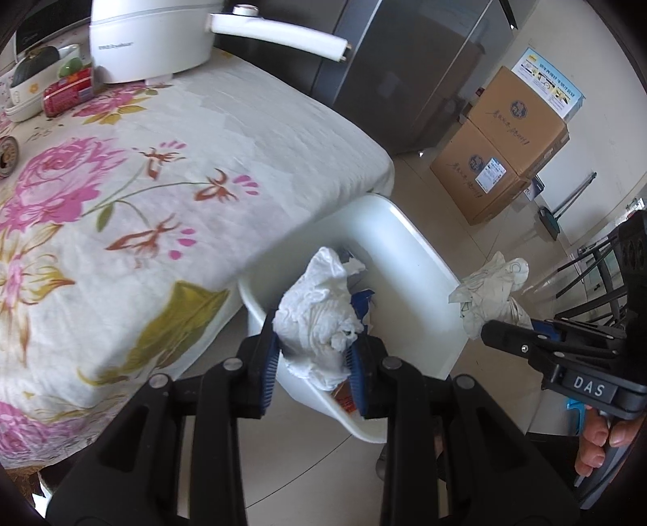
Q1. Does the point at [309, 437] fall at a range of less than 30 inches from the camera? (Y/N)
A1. Y.

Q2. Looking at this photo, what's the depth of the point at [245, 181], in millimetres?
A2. It's roughly 185 millimetres from the lens.

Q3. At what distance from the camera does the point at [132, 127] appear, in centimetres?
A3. That's 18.2 centimetres.

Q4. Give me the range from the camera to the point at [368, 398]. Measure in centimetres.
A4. Close to 6.6 centimetres.

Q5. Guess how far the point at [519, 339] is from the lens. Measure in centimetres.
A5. Somewhere near 10.7 centimetres.

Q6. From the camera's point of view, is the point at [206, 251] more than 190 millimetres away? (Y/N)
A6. N.

